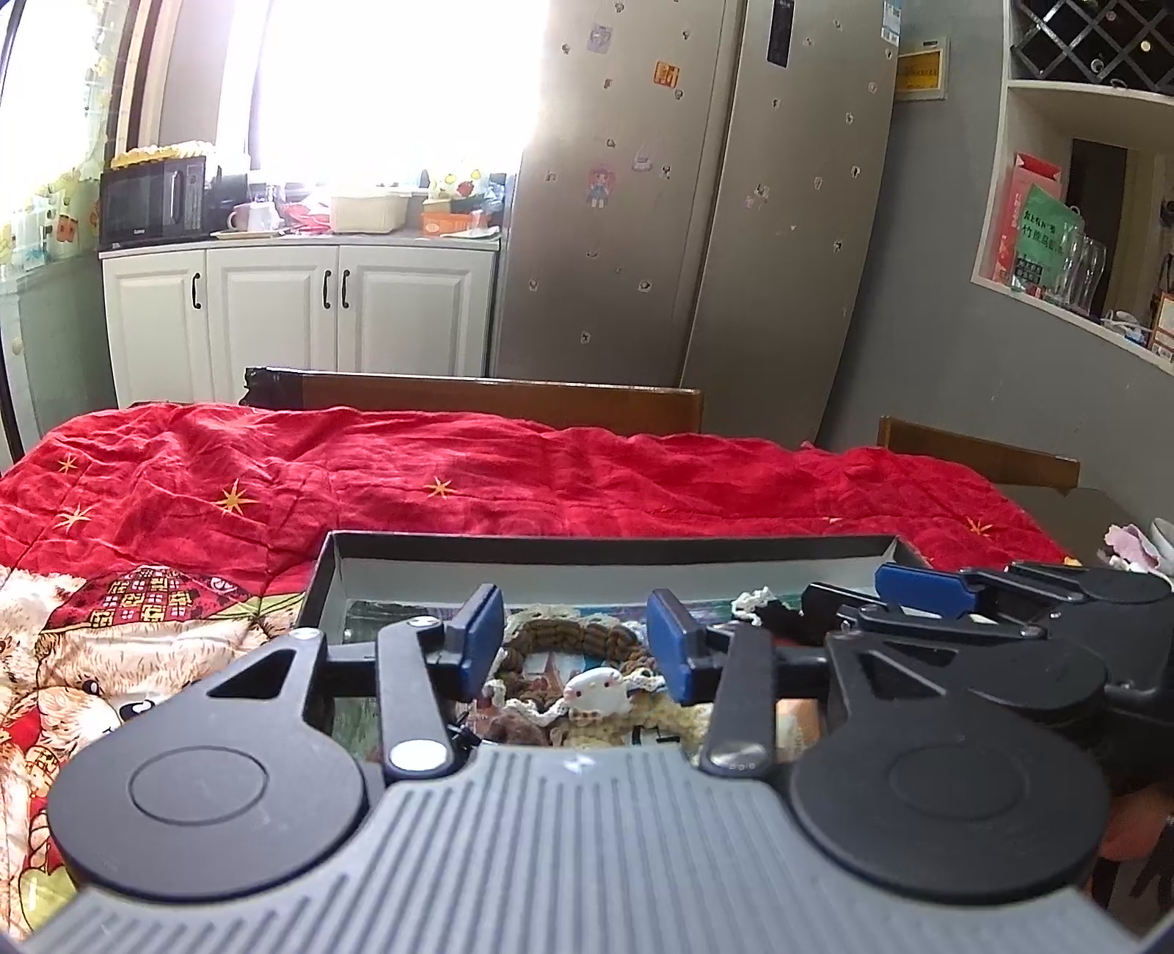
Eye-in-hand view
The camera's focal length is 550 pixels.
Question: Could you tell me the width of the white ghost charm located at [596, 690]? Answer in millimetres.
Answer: I'd put it at 23 mm.

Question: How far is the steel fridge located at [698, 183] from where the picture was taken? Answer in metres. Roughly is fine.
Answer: Depth: 1.11 m.

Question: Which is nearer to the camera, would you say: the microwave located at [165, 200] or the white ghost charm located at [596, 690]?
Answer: The white ghost charm, it seems.

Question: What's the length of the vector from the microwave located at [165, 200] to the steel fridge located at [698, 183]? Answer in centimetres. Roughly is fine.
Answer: That's roughly 156 cm.

